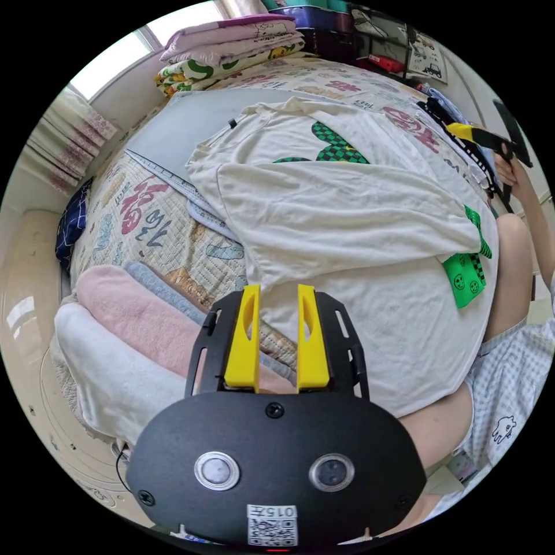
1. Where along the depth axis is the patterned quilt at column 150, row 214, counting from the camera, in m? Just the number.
0.349
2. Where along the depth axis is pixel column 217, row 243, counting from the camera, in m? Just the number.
0.310
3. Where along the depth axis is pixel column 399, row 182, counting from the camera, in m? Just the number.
0.229
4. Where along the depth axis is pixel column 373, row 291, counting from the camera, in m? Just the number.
0.231
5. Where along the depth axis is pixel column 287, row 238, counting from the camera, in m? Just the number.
0.258
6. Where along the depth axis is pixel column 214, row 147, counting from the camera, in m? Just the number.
0.313
